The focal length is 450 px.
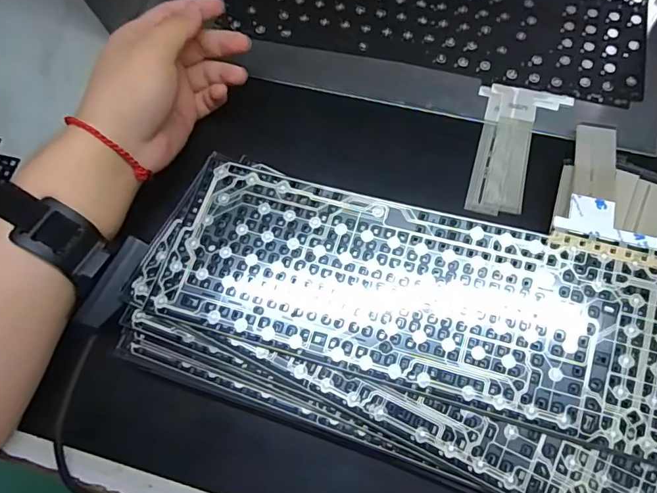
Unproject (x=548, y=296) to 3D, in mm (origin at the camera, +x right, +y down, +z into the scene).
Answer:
(139, 31, 271)

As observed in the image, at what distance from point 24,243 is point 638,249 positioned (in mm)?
385

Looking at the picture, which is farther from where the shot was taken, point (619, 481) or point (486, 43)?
point (486, 43)

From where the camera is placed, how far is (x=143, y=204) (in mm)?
363

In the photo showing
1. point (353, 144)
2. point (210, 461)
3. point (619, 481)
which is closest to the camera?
point (619, 481)

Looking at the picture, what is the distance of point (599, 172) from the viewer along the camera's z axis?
305mm

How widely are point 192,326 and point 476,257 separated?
0.633ft

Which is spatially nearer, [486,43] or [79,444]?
[79,444]

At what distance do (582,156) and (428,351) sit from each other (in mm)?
183

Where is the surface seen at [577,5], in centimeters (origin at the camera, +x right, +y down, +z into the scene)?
(22.7, -21.7, 40.6)

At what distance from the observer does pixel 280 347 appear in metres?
0.294

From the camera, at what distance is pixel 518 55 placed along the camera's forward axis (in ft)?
1.285

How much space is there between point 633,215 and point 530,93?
0.143 metres

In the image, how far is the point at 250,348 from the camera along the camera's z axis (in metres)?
0.296

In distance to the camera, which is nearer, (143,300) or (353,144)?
(143,300)

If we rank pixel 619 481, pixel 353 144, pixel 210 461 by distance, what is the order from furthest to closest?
1. pixel 353 144
2. pixel 210 461
3. pixel 619 481

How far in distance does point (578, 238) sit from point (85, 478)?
0.363 meters

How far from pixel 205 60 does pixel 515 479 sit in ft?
1.244

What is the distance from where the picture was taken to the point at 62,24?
0.475 metres

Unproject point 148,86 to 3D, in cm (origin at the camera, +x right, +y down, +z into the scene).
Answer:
(-11.9, -10.7, 33.1)

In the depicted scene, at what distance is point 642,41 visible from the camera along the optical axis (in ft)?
1.264

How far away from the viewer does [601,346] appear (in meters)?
0.256

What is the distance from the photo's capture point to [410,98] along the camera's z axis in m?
0.390
